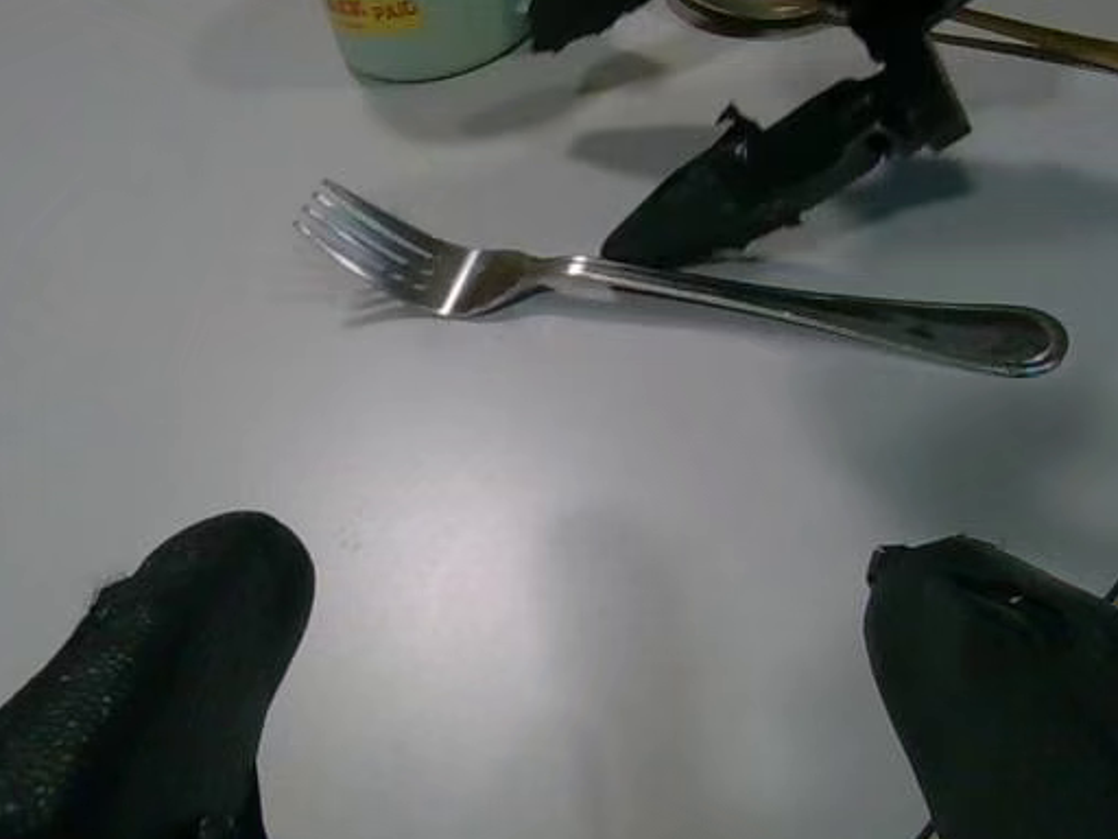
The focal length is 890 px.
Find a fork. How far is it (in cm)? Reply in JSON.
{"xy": [678, 287], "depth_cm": 22.9}
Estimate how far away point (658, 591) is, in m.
0.187
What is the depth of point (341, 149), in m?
0.291
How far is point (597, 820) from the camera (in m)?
0.164
